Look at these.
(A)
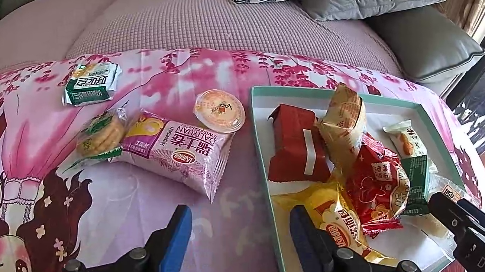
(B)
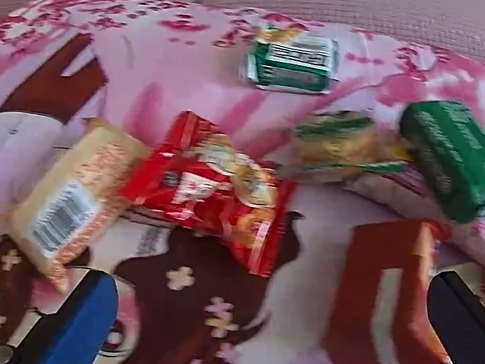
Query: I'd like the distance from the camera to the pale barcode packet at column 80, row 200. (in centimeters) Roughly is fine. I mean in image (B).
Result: 18 cm, roughly.
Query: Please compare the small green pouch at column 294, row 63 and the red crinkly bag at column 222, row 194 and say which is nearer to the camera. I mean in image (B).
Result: The red crinkly bag is nearer.
